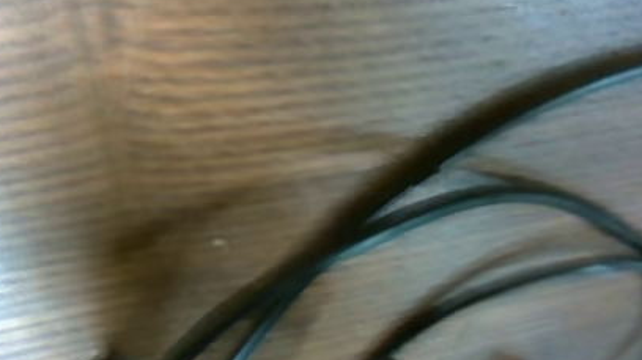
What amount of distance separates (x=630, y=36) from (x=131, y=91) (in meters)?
0.07

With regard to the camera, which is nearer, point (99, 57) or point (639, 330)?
point (99, 57)

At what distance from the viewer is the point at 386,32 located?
69 millimetres

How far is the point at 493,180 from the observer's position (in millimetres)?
90

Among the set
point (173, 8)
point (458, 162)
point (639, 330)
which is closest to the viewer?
point (173, 8)

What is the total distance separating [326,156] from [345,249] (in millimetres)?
19

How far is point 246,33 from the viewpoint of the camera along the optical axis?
6.2 centimetres

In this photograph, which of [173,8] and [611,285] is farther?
[611,285]

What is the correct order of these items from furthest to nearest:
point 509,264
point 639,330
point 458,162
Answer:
point 639,330, point 509,264, point 458,162

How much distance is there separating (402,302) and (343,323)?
0.01m

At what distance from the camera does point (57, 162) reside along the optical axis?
2.49 inches

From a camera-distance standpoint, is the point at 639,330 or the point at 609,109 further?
the point at 639,330

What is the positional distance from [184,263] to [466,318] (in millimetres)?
64

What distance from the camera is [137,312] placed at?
8.3cm

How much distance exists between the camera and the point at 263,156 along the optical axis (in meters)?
0.07

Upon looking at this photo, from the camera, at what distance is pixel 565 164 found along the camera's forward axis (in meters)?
0.09

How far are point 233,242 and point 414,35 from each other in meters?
0.04

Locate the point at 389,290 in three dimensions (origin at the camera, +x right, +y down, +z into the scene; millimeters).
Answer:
(13, 21, 99)

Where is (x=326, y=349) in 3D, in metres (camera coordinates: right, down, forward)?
(0.001, 0.035, 0.105)

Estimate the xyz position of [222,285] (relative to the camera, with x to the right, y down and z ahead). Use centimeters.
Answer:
(-1.7, 1.8, 8.5)

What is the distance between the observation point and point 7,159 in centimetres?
6.1

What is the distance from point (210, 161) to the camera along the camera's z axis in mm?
71

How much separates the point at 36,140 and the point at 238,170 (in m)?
0.03
